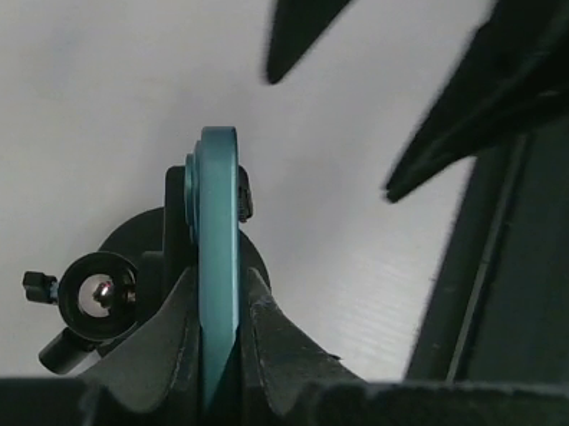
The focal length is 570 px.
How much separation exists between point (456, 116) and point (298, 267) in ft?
0.661

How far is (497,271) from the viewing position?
407 millimetres

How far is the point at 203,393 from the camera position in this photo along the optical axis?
9.5 centimetres

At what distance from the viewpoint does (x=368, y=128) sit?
0.417 metres

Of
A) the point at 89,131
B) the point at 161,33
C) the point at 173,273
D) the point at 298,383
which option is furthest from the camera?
the point at 161,33

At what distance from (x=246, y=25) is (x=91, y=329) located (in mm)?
310

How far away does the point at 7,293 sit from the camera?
328 mm

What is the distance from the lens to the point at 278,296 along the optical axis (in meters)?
0.367

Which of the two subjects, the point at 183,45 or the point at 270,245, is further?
the point at 183,45

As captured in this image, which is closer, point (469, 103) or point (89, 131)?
point (469, 103)

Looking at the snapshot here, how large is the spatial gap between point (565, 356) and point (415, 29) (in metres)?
0.262

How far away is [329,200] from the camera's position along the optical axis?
39.5cm

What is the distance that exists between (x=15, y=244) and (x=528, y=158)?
14.51 inches

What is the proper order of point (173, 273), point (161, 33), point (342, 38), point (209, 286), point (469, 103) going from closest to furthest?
1. point (209, 286)
2. point (173, 273)
3. point (469, 103)
4. point (161, 33)
5. point (342, 38)

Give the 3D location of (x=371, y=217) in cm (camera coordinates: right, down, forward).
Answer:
(5.9, 0.3, 39.8)

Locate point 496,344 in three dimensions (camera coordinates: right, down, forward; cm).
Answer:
(14.1, 8.8, 39.0)

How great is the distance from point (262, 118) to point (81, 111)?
125mm

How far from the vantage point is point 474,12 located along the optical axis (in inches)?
18.47

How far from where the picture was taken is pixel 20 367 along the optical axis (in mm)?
318

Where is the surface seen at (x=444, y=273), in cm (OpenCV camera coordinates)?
(11.0, 4.2, 40.2)

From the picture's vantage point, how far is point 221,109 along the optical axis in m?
0.394

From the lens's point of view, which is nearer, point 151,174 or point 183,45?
point 151,174

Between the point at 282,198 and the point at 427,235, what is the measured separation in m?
0.105
